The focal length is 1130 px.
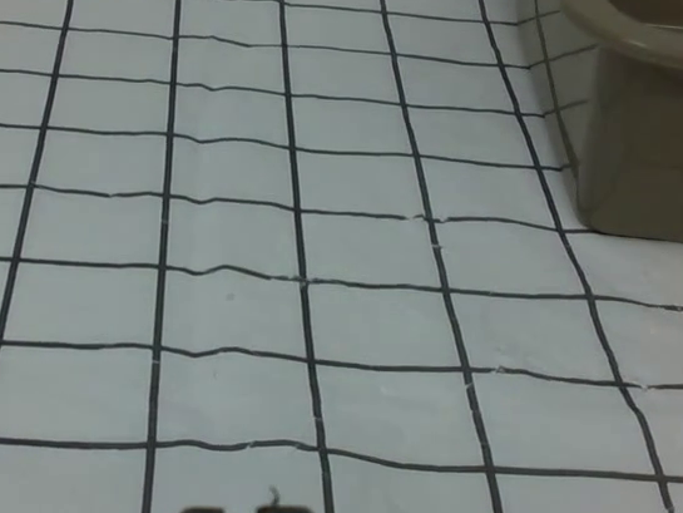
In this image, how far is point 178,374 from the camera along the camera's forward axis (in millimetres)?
326

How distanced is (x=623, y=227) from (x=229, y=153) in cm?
14.3

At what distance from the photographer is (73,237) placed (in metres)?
0.366

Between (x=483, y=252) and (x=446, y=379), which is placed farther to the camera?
(x=483, y=252)

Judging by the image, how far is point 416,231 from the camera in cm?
40.1

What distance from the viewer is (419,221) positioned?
40.6cm

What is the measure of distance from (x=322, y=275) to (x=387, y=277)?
0.022 m

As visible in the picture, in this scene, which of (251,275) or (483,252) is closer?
(251,275)

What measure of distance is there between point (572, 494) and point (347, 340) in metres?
0.080

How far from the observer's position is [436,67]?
493 mm

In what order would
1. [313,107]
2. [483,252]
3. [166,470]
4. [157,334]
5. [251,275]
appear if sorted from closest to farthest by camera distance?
[166,470] < [157,334] < [251,275] < [483,252] < [313,107]

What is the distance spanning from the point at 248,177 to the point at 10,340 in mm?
118

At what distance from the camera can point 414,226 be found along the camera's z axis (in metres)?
0.403

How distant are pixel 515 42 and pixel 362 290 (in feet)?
0.649

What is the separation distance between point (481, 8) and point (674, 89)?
19.0cm

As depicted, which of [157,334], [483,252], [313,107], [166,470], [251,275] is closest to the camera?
[166,470]

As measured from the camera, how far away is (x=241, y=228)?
38.5 centimetres

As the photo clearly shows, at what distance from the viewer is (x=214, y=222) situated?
384 mm

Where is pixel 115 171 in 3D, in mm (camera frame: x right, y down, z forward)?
(-80, -30, 398)

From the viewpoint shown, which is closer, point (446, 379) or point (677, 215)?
point (446, 379)

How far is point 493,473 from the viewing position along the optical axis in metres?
0.319

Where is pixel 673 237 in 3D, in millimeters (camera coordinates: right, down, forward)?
(117, -6, 417)

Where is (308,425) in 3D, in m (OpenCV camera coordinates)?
(-0.009, 0.048, 0.319)
